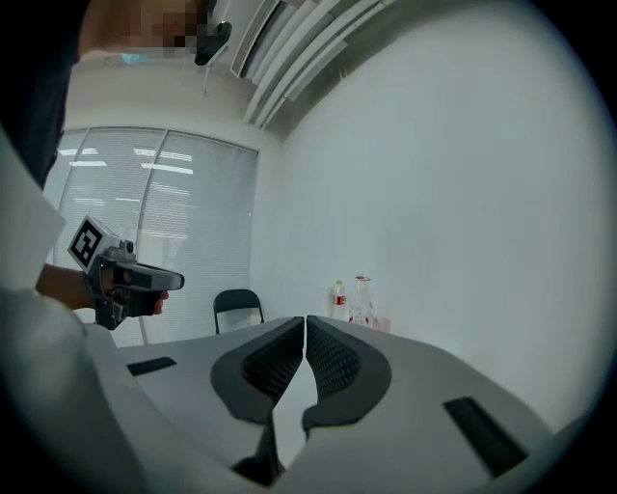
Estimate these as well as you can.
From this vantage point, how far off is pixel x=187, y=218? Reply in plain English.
114.5 centimeters, roughly.
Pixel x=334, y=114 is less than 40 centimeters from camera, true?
no
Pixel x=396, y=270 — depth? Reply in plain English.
About 57.7 centimeters.
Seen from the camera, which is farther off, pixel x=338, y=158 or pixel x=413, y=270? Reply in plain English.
Pixel x=338, y=158 lies farther out.
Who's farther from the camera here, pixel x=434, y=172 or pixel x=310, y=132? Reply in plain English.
Farther: pixel x=310, y=132
